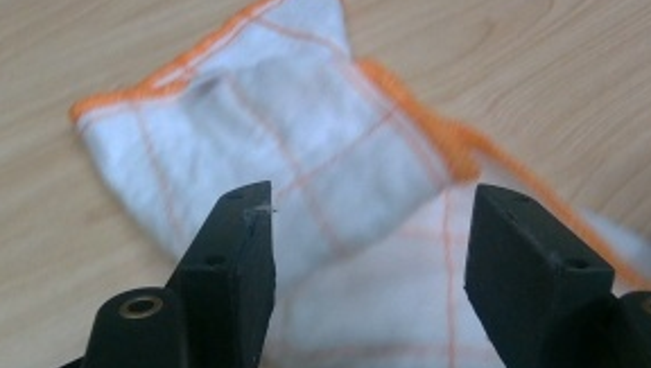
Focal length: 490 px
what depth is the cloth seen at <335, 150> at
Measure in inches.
8.4 in
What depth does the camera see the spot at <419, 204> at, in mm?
197 mm
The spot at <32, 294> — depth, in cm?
17.8 cm
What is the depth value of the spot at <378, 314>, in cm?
17.1 cm
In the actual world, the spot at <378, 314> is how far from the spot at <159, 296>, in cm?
11.2 cm
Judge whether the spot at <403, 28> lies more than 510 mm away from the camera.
No
